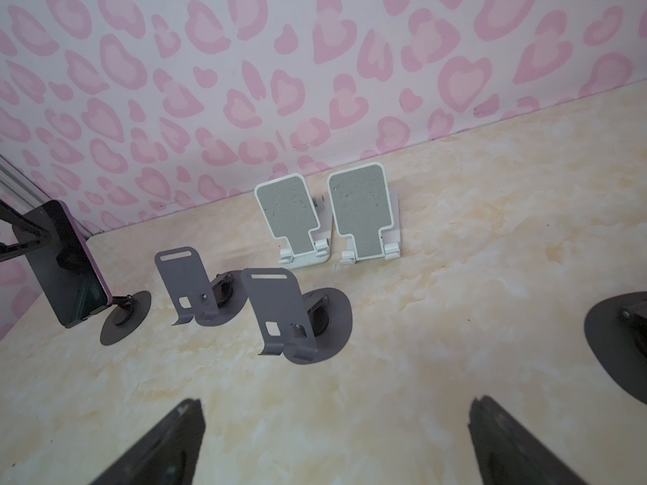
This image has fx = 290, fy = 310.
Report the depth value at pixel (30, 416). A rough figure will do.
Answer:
15 in
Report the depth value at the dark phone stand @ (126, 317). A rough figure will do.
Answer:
17 in
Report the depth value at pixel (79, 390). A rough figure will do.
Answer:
15 in
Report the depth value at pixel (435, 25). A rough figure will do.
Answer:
15 in
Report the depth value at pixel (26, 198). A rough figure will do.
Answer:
27 in
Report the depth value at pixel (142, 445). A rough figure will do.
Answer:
3 in
